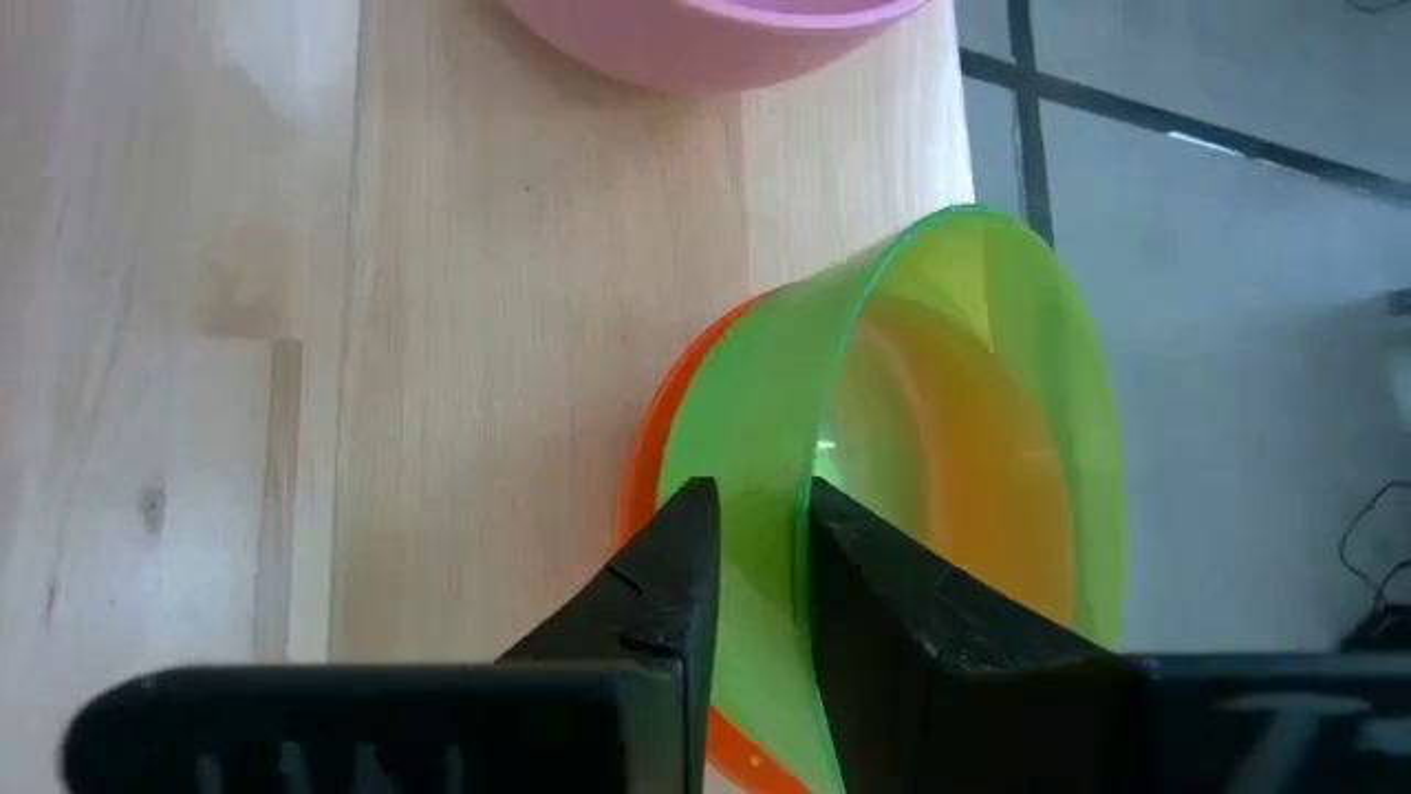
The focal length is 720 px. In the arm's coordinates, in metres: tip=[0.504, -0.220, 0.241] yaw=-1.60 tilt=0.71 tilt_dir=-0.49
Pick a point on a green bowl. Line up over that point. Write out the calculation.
Green bowl: pixel (949, 442)
Where the gripper would land: (631, 551)
Gap right in the image ≈ 0.060 m
Gap up in the image ≈ 0.023 m
Image right, in the arm's axes = (cos(yaw), sin(yaw)) = (cos(-1.60), sin(-1.60)) = (-0.029, -1.000)
Image up, in the arm's axes = (-sin(yaw), cos(yaw)) = (1.000, -0.029)
Move = gap right * image right + gap up * image up = 0.060 * (-0.029, -1.000) + 0.023 * (1.000, -0.029) = (0.021, -0.061) m
Target = tip + move = (0.504, -0.220) + (0.021, -0.061) = (0.525, -0.281) m
Distance to move = sqrt(0.021^2 + (-0.061)^2) = 0.065 m
Lined up already (within 0.02 m)? 0.065 >= 0.02, so no
